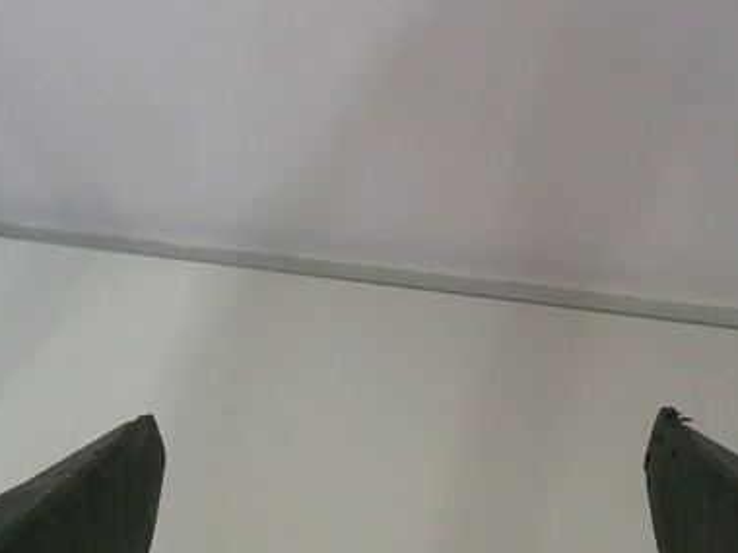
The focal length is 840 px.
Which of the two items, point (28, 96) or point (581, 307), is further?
point (28, 96)

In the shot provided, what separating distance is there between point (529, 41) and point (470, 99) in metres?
0.077

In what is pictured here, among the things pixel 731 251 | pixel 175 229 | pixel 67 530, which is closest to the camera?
pixel 67 530

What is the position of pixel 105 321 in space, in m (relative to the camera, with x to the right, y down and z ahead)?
(-0.287, 0.050, 0.932)

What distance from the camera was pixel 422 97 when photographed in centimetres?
71.8

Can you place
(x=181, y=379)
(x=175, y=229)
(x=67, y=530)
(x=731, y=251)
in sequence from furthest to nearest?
(x=175, y=229) → (x=181, y=379) → (x=731, y=251) → (x=67, y=530)

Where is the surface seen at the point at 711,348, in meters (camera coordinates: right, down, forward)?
(0.315, 0.066, 0.750)

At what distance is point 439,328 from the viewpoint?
0.831 meters

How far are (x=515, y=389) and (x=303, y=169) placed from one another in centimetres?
29.4

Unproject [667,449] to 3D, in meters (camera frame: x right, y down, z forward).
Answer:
(0.049, 0.028, 0.133)

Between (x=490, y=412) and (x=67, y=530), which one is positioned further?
(x=490, y=412)

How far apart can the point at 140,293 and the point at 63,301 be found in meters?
0.095

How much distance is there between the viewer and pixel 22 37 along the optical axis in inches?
32.42

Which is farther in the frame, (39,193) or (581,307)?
(39,193)

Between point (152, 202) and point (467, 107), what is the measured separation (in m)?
0.408

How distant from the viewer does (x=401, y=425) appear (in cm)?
76.2

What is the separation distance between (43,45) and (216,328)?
317mm

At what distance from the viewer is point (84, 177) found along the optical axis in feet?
3.151

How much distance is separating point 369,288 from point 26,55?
1.321ft

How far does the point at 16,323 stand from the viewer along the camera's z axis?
0.961m

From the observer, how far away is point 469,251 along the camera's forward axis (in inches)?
33.19

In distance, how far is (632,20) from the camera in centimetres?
60.4

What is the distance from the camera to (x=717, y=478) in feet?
0.361
